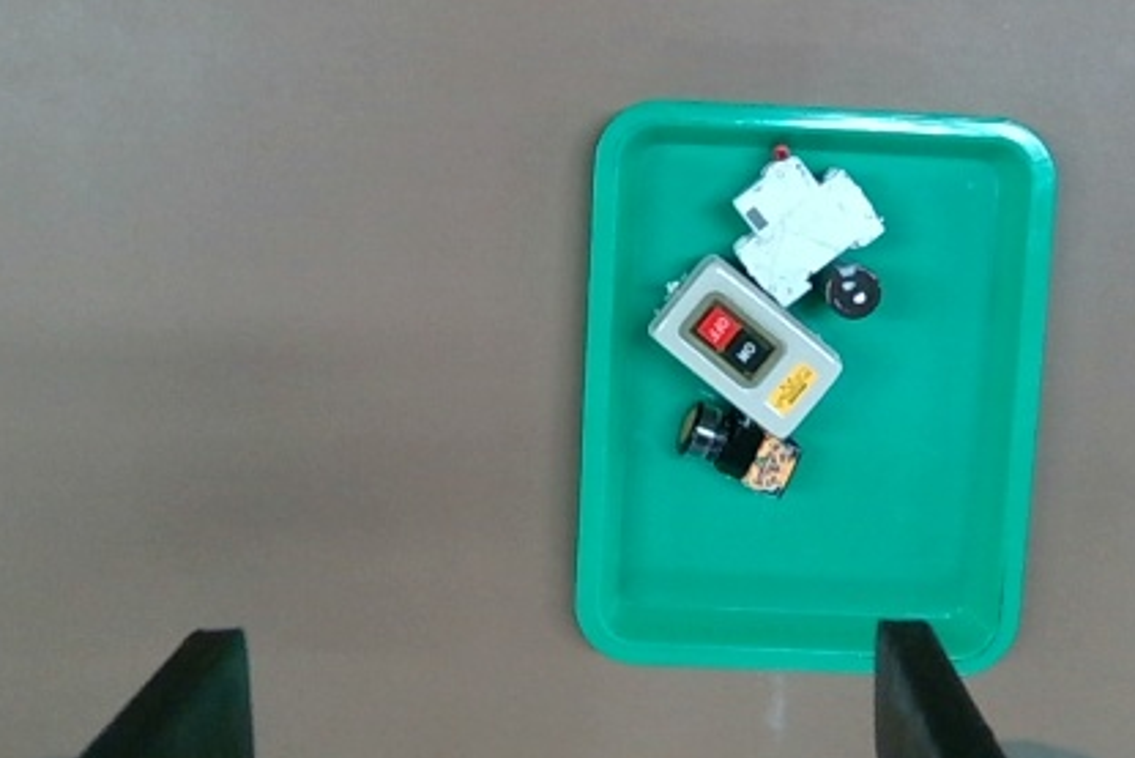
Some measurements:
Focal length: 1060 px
- Can the hand, opened 4 in, get around the green tray @ (903, 513)?
- no
